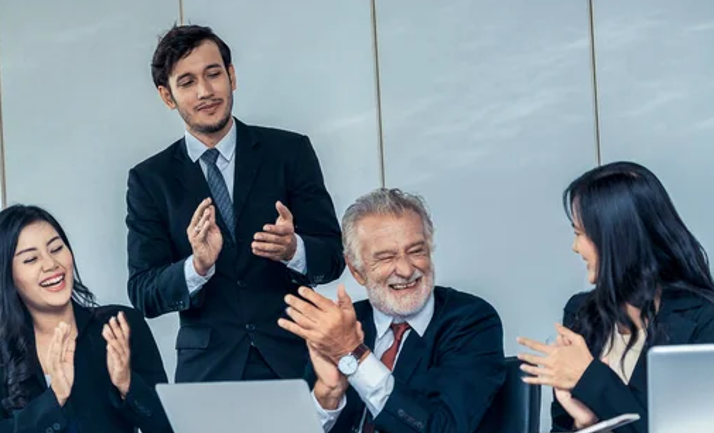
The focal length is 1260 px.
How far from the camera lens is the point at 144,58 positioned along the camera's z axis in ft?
18.4

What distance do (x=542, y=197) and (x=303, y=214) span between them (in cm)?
148

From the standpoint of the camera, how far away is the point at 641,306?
3008 mm

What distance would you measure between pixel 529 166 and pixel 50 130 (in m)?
2.13

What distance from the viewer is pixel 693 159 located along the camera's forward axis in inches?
206

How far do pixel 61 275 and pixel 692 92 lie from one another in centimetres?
273

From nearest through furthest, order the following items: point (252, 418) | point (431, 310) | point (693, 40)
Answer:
1. point (252, 418)
2. point (431, 310)
3. point (693, 40)

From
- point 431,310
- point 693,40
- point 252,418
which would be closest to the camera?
point 252,418

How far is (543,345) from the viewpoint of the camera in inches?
109

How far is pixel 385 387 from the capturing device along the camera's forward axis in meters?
3.19

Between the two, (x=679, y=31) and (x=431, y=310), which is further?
(x=679, y=31)

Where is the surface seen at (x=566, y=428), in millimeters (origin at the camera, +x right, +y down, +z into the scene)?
(507, 512, 3066)

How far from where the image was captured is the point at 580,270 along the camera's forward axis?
5318mm

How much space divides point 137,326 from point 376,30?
2.07m

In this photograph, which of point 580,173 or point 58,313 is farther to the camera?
point 580,173

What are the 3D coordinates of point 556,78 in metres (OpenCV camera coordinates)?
(0.84, -0.58, 5.32)

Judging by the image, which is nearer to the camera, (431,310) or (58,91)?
(431,310)

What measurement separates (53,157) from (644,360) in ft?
11.3

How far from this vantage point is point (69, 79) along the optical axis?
5648mm

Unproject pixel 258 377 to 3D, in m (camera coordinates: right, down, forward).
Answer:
(-0.32, 0.53, 4.13)

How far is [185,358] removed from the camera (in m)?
4.18

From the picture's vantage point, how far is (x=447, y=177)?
17.8 feet

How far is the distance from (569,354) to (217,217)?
1759 millimetres
